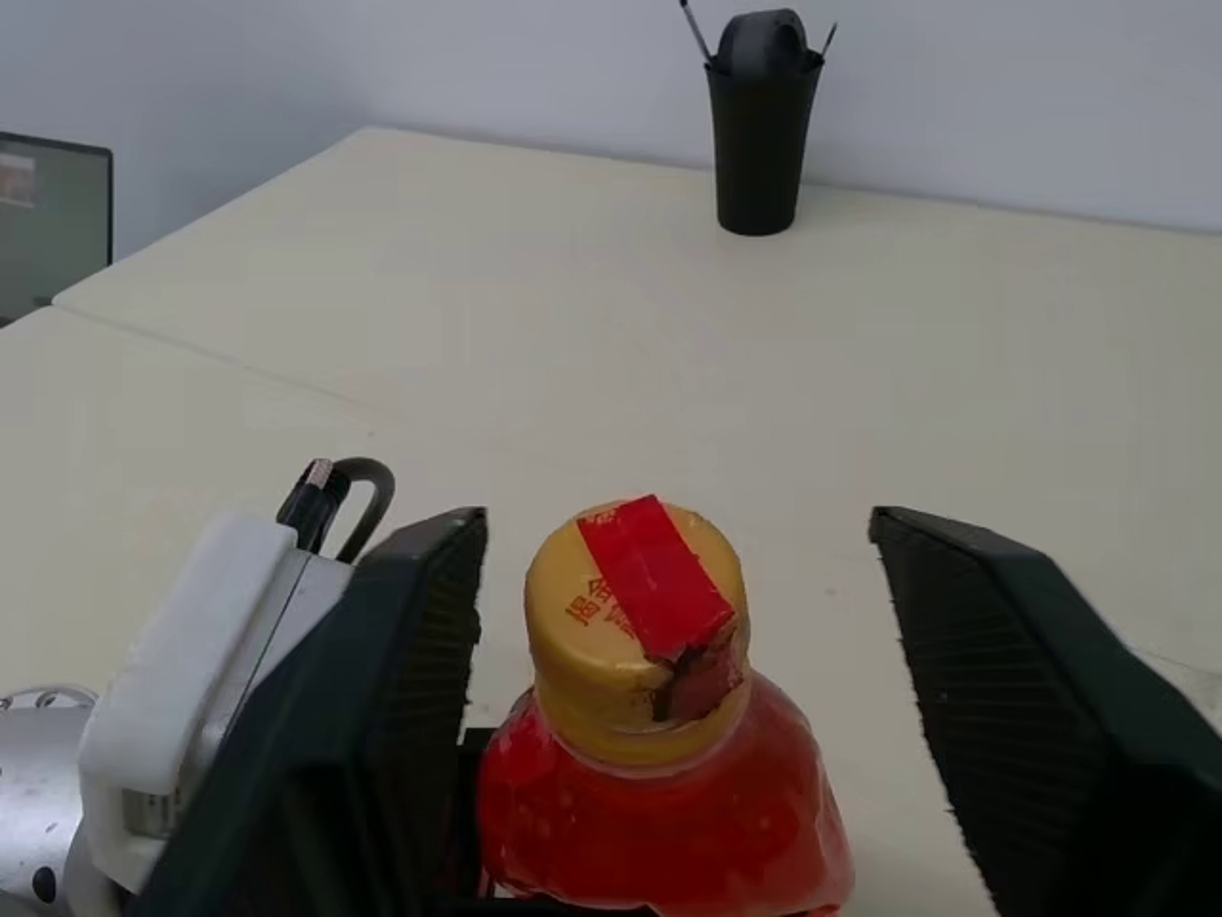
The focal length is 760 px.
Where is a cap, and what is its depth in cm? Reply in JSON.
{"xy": [625, 705], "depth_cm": 8.8}
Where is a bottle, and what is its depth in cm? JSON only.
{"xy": [655, 778], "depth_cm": 10.1}
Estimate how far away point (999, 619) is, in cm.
7.2
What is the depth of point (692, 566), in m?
0.089
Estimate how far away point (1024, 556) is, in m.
0.076
